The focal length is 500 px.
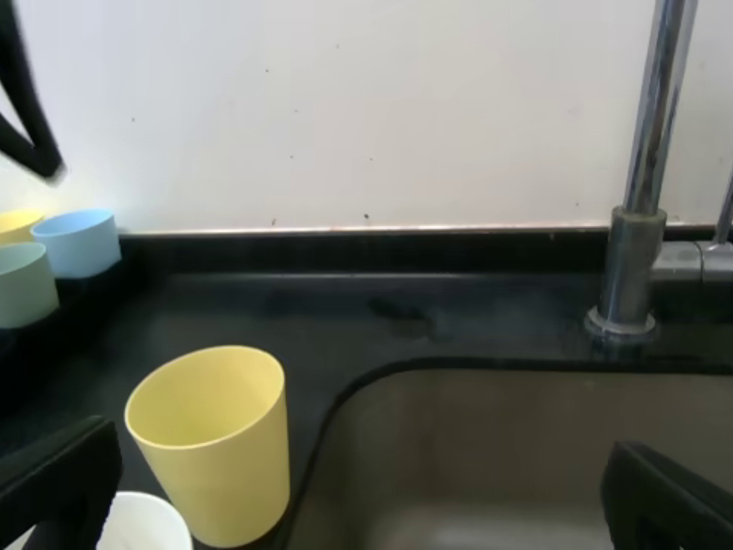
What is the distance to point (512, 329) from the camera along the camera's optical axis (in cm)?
40.0

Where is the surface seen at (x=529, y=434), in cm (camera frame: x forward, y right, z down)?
(31.1, 10.1, 9.9)

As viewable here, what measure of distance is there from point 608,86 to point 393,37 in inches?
7.09

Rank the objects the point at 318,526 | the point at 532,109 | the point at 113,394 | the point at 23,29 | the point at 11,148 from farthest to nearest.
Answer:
the point at 23,29
the point at 532,109
the point at 113,394
the point at 318,526
the point at 11,148

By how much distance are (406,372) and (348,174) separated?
20.7cm

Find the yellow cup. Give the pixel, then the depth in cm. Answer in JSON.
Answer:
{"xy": [213, 445], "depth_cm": 20.9}

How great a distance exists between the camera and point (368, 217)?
49.7 centimetres

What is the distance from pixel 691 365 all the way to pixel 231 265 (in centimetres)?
41.8

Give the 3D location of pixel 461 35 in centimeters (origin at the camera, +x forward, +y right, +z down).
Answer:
(40.9, 7.8, -19.5)

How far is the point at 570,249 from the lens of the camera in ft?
1.498

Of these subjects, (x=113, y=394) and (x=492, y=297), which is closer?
(x=113, y=394)

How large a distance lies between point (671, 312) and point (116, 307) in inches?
19.68

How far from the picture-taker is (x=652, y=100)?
0.328 meters

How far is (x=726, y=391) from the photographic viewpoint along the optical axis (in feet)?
1.096

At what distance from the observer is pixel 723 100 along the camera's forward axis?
40.5cm

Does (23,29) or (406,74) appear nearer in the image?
(406,74)

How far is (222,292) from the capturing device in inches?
19.79

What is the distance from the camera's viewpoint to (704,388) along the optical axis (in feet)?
1.109
